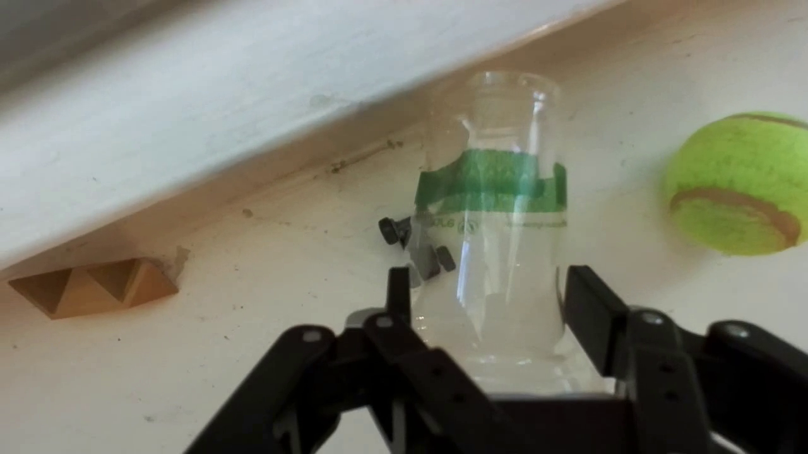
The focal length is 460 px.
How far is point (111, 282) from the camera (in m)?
0.215
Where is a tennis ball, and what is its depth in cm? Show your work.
Pixel: (738, 185)
Endpoints: (735, 115), (735, 255)
Span in pixels = 255 − 115 = 140 px
Real span ≈ 5.9 cm
Depth = focal length × real span ÷ span in pixels = 460 × 5.9 ÷ 140 = 19.4 cm
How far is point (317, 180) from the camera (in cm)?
22.9
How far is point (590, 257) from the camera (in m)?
0.238
